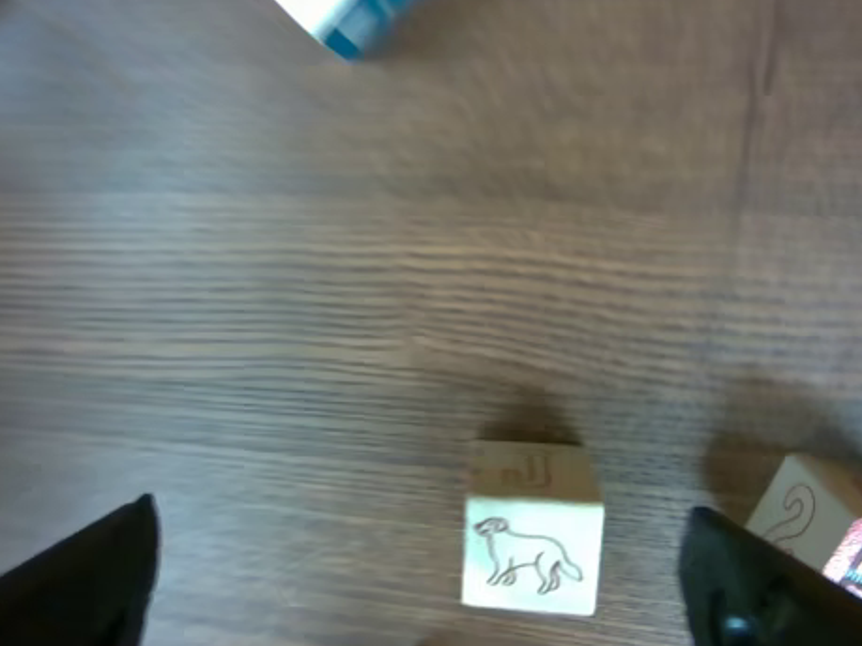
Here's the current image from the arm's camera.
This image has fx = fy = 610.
does the gripper need to shift left to line up with the dog-picture cube
(yes/no) Answer: no
how much further forward from the jaw tips to the dog-picture cube
Roughly is fine. Tell me briefly. Answer: Roughly 3 cm ahead of the tips.
